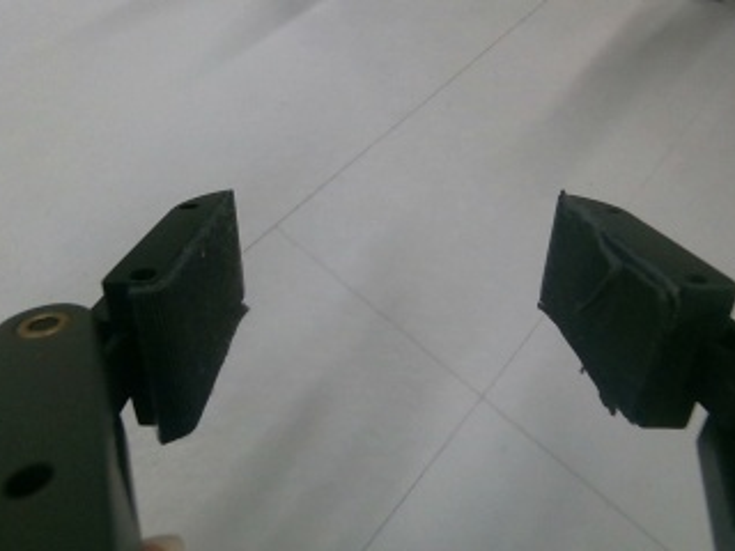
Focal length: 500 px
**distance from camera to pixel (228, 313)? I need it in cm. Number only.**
10.4

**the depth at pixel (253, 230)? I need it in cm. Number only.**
18.0

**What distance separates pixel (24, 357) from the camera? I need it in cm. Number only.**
6.8

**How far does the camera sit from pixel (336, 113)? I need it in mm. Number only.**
209

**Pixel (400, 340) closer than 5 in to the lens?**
no

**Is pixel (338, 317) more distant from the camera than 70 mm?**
yes

